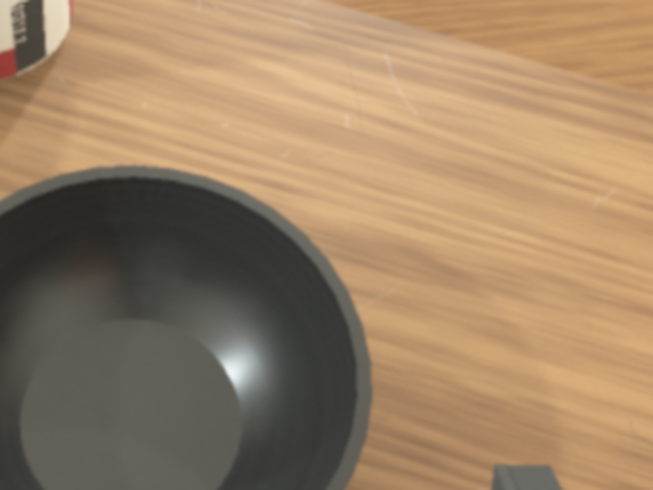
which is deeper point (476, 229) or point (243, 313)
Reply in plain English.
Answer: It's point (476, 229).
Which sits further from the lens, the bowl at (130, 388) or point (164, 130)? Reply in plain English.
Answer: It's point (164, 130).
Depth check: which is nearer the camera, point (589, 51) or point (461, 430)? Reply in plain English.
Answer: It's point (461, 430).
What's the distance to point (9, 411) from the camera position? Round it. Reply in plain English.
Answer: About 22 cm from the camera.
